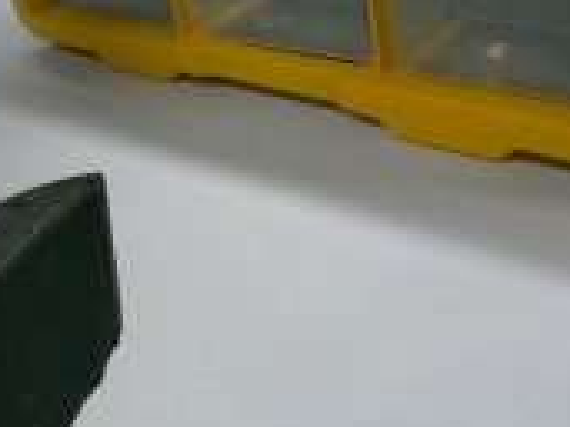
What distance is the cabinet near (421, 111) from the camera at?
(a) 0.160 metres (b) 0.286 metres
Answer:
(b) 0.286 metres
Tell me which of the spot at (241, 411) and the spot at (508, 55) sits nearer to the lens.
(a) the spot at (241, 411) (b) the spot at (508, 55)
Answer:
(a) the spot at (241, 411)
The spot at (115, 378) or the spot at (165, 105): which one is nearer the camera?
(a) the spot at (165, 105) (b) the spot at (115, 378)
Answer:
(b) the spot at (115, 378)
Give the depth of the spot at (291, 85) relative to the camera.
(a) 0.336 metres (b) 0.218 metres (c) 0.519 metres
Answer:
(a) 0.336 metres
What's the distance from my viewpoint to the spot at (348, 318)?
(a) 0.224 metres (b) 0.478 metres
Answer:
(a) 0.224 metres
